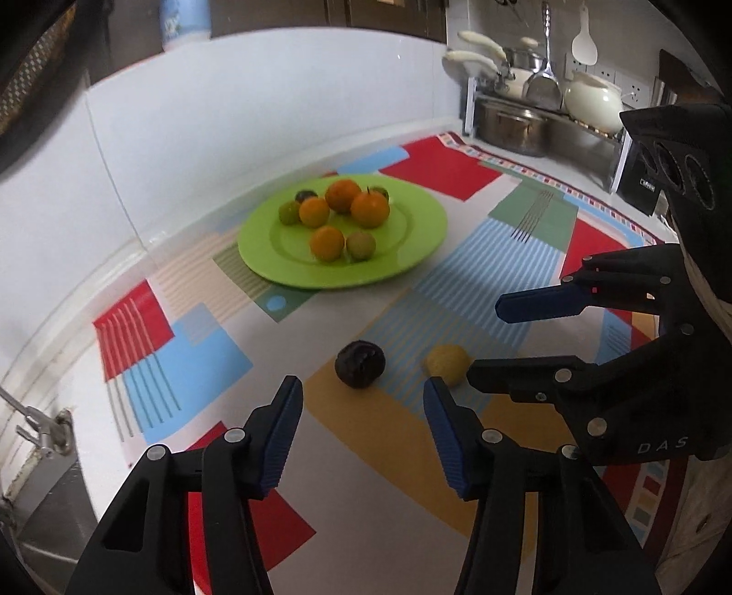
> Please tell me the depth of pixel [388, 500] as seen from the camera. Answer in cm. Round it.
~13 cm
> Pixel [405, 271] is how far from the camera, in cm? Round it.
~22 cm
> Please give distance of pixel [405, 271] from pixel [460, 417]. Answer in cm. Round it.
~15 cm
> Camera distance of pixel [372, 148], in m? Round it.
~0.41 m
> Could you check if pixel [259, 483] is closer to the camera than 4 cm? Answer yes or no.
no
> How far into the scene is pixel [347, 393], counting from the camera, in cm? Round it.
~17 cm
